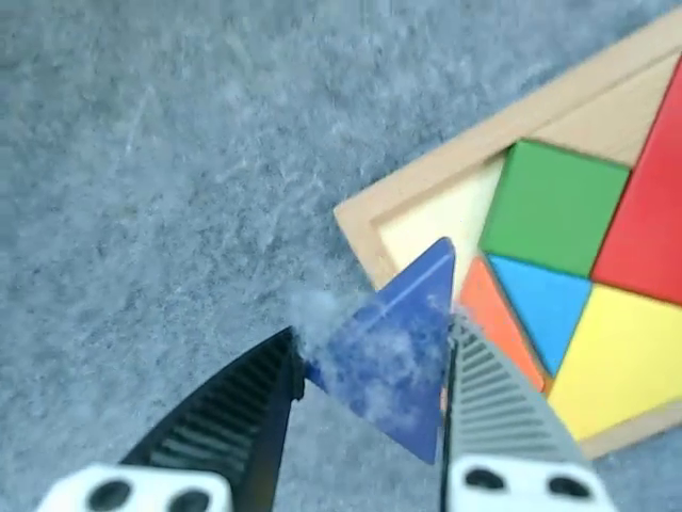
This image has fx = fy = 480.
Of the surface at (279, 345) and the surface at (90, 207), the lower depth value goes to the surface at (279, 345).
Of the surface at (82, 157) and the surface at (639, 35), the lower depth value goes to the surface at (639, 35).
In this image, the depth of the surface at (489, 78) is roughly 15.3 centimeters.
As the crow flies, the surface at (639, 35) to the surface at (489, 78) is 4.2 centimeters.
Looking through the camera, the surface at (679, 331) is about 15.8 centimeters away.
